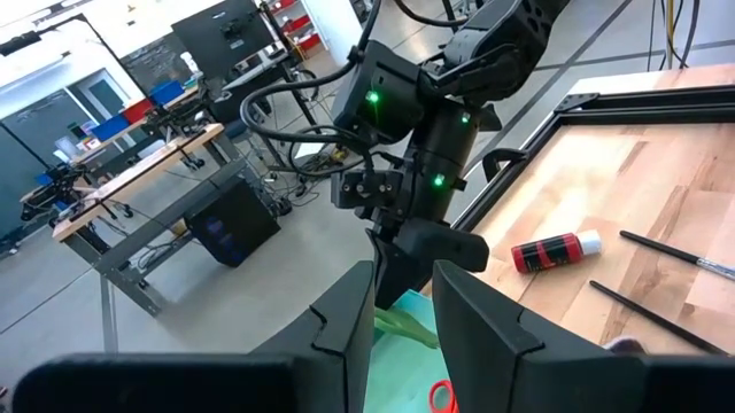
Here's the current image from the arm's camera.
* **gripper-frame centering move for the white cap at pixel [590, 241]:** 25 centimetres right and 13 centimetres down
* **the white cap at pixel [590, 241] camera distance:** 43 centimetres
